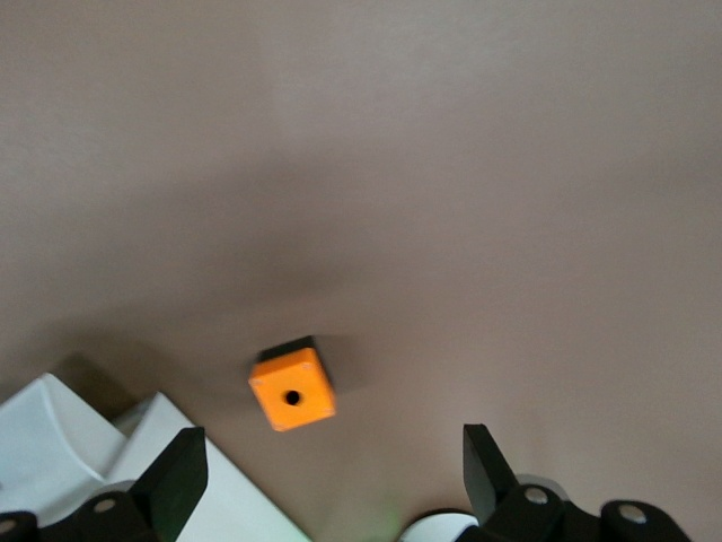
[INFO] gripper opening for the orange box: 8.2 cm
